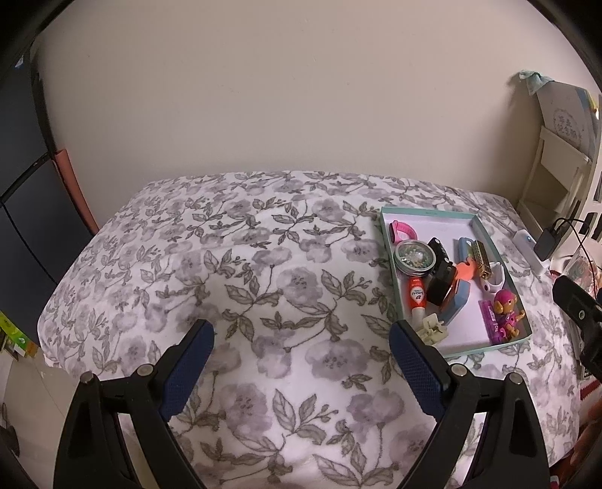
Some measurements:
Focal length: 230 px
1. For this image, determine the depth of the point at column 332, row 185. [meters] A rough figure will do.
0.55 m.
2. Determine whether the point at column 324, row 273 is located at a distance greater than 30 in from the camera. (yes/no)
No.
